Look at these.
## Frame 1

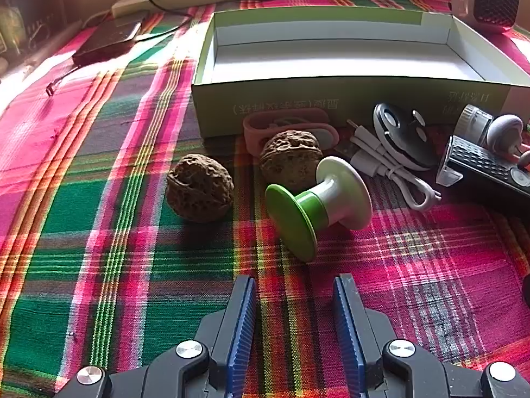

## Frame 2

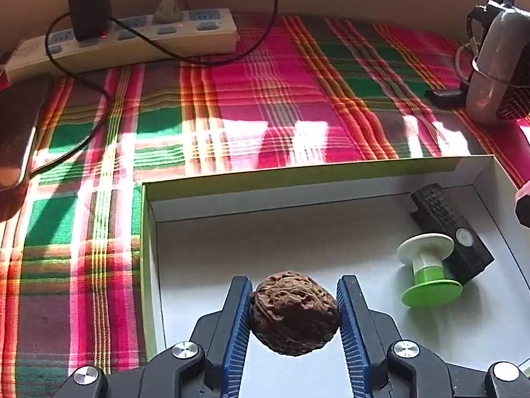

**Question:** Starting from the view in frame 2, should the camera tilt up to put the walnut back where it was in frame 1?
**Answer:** No

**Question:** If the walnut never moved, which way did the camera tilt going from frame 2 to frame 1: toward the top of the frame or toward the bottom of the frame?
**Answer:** Toward the bottom of the frame

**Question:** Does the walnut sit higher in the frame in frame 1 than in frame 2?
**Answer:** Yes

